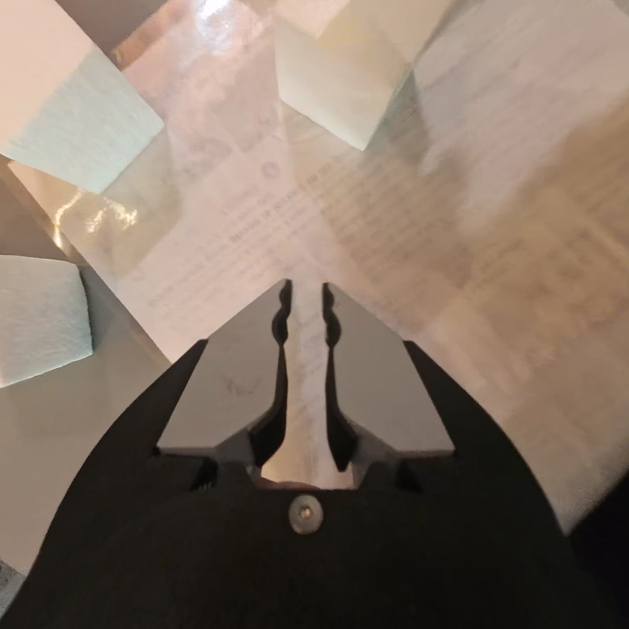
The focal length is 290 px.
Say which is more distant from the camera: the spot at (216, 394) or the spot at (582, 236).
spot at (582, 236)
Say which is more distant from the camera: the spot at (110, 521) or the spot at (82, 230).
spot at (82, 230)
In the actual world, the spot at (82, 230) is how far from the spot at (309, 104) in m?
0.129
